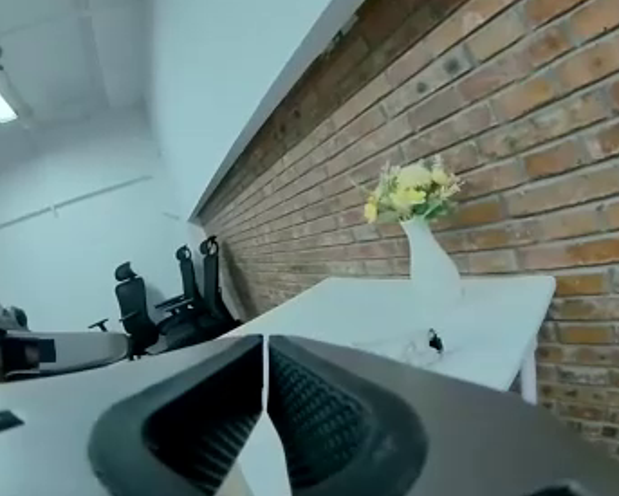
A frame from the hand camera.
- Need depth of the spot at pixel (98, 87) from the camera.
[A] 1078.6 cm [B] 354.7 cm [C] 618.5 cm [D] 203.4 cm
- [D]
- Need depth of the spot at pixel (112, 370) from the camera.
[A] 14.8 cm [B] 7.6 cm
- [B]
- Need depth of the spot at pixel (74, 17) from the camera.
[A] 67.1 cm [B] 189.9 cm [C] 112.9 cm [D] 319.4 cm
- [C]
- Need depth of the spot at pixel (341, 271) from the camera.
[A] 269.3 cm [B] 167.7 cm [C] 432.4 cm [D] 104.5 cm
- [D]
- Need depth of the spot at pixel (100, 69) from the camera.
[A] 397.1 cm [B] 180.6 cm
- [B]
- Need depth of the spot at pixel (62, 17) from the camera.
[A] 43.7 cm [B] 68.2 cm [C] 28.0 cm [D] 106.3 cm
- [D]
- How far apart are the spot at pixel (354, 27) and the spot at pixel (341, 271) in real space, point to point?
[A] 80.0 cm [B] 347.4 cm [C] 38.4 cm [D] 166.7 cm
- [A]
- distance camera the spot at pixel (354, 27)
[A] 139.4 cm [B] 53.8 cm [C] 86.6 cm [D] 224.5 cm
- [B]
